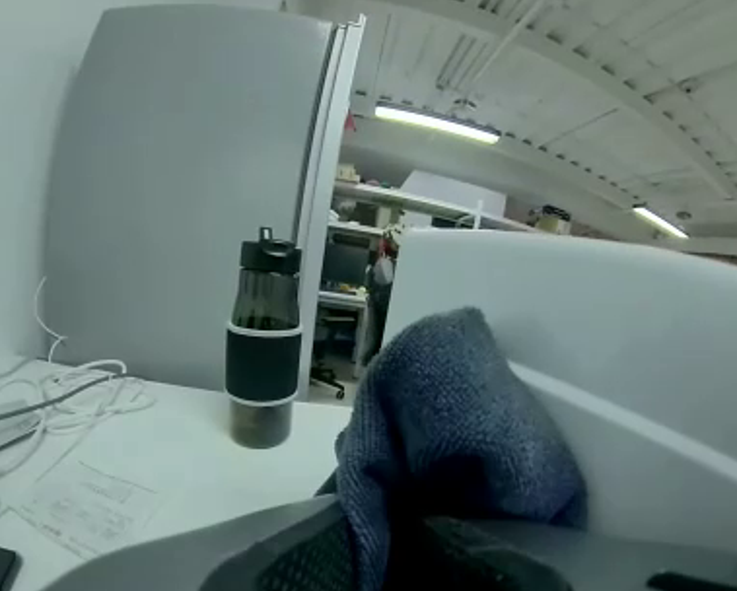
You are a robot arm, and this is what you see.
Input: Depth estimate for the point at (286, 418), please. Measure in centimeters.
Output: 35 centimeters
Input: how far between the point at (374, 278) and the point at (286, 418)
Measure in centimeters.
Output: 117 centimeters
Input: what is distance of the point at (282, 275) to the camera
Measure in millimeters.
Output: 329 millimeters
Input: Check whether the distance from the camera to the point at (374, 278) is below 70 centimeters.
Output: no
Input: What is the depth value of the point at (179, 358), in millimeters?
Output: 502 millimeters
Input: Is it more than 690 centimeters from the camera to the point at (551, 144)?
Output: no
